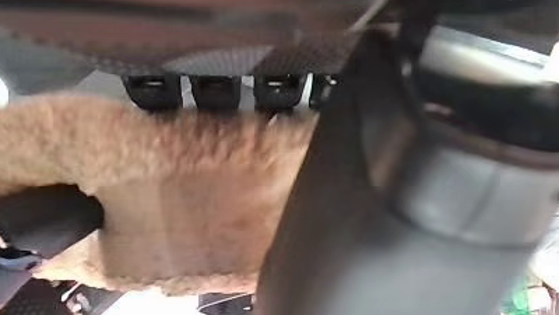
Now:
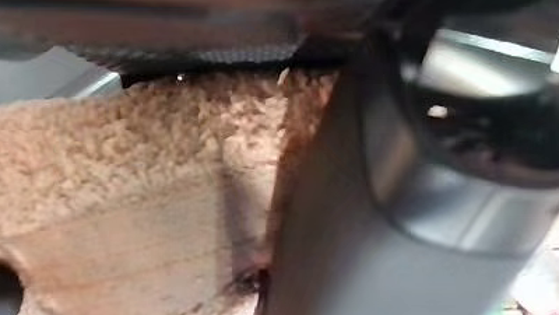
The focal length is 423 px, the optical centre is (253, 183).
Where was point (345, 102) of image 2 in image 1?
on the gripper
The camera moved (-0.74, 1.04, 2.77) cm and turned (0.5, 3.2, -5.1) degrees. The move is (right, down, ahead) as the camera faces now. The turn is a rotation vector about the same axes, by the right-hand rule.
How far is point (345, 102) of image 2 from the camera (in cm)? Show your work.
Same point in image 1: it moves with the camera, so can't triangulate
Estimated depth ≈ 6.1 cm
